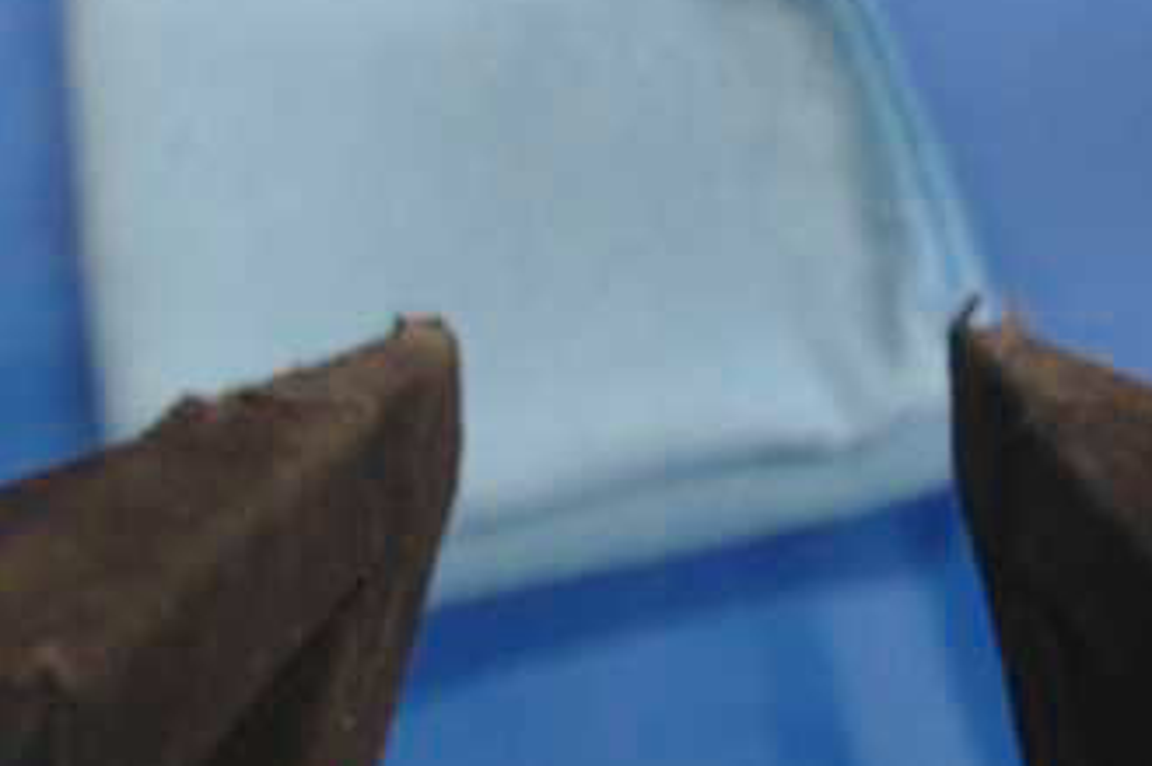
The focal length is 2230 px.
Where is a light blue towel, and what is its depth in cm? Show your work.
Location: (547, 75)
Edge pixels: (92, 329), (895, 57)
Apparent size = √((895 - 92)² + (329 - 57)²) = 848 px
Real size ≈ 14.4 cm
Depth = focal length × real size / apparent size = 2230 × 14.4 / 848 = 37.9 cm
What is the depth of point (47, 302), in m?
0.387
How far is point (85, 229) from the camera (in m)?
0.390
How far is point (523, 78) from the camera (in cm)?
39.3
